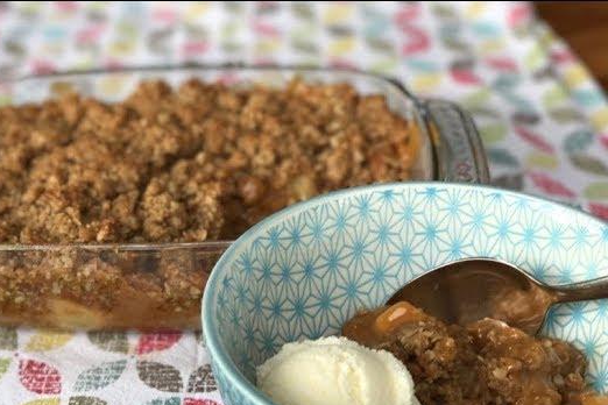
the depth at the scoop of vanilla ice cream?
Estimated at 49.9cm.
